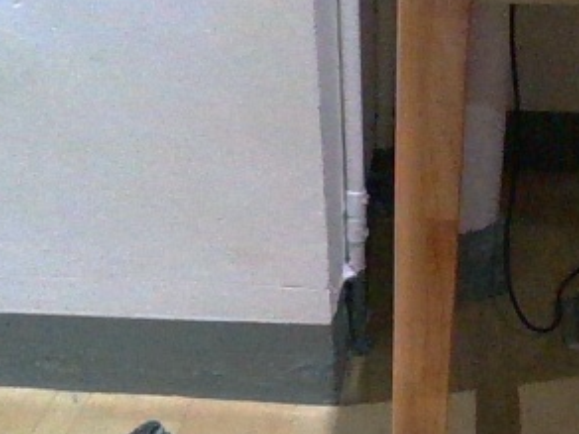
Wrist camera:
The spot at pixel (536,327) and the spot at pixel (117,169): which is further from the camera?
The spot at pixel (536,327)

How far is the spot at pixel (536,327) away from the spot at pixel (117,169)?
~568 mm

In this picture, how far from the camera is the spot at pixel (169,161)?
~806 mm

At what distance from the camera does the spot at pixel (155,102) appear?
~780 mm

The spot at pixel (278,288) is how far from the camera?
~858 mm

